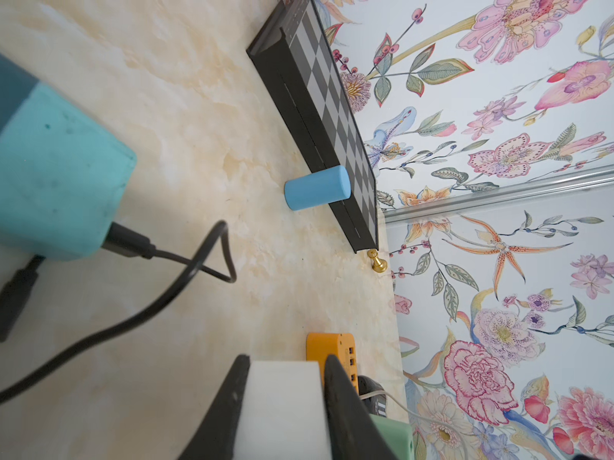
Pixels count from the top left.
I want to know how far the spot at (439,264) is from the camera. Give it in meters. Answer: I'd say 0.770 m.
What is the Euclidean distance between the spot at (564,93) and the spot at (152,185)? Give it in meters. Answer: Around 0.666 m.
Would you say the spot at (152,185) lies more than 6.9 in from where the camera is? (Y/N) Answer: N
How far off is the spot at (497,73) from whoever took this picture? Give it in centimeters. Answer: Depth: 44.3 cm.
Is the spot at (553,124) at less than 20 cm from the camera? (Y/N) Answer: N
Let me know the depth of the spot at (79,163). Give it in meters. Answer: Roughly 0.072 m.
